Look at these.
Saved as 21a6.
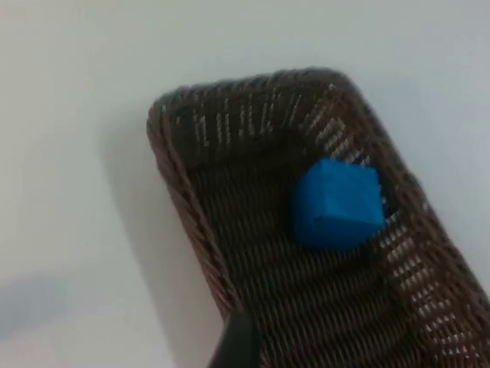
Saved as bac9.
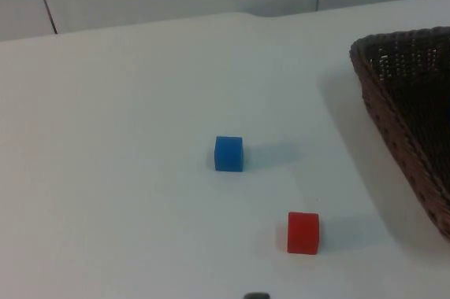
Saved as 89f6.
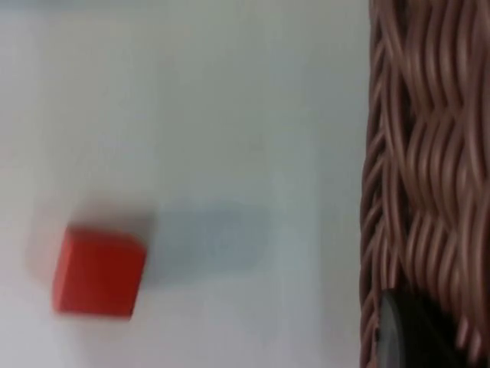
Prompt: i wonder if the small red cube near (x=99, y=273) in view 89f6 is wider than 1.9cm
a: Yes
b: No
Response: a: Yes

